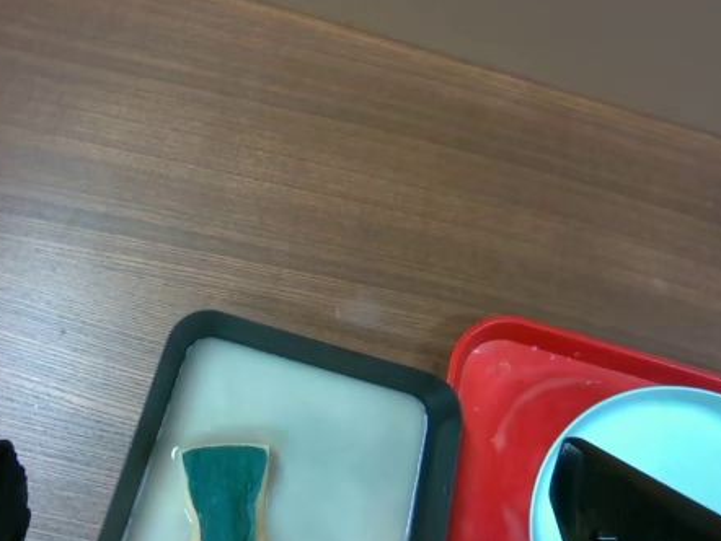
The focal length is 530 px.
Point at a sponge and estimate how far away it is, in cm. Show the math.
Location: (225, 468)
Opposite edges: (189, 510), (263, 508)
Apparent size = sqrt((263 - 189)**2 + (510 - 508)**2) = 74 px
Physical size ~ 4.3 cm
Distance from the camera = focal length * physical size / apparent size = 530 * 4.3 / 74 = 30.8 cm
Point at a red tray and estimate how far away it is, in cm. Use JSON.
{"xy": [534, 372], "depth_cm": 37.9}
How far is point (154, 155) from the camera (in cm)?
41.1
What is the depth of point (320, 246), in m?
0.399
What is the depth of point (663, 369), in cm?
37.8
